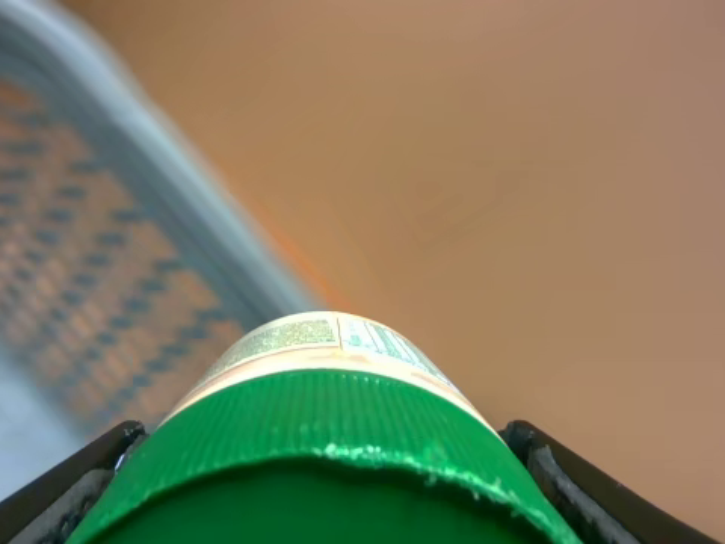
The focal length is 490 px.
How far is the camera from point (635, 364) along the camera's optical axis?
616 millimetres

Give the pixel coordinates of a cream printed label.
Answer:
(319, 340)

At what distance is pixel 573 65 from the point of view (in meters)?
0.480

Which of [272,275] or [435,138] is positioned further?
[435,138]

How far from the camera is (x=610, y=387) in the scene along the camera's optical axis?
64.3 centimetres

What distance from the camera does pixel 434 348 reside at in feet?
2.342

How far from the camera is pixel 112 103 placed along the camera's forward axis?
0.236 m

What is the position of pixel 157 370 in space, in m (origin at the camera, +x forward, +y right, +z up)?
(0.299, -0.129, -0.062)

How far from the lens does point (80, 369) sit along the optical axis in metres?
0.329

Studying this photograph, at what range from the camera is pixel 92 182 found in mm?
260

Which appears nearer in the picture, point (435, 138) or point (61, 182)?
point (61, 182)

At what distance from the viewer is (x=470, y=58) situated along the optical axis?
19.92 inches

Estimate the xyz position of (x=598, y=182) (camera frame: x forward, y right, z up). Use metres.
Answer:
(0.524, 0.244, 0.093)

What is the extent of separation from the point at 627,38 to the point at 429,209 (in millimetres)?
256

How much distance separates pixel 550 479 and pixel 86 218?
278mm

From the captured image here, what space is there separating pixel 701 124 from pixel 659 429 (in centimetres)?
38.8

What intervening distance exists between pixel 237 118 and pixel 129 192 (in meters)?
0.416

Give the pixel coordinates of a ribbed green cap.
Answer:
[313, 438]

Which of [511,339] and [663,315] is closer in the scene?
[663,315]
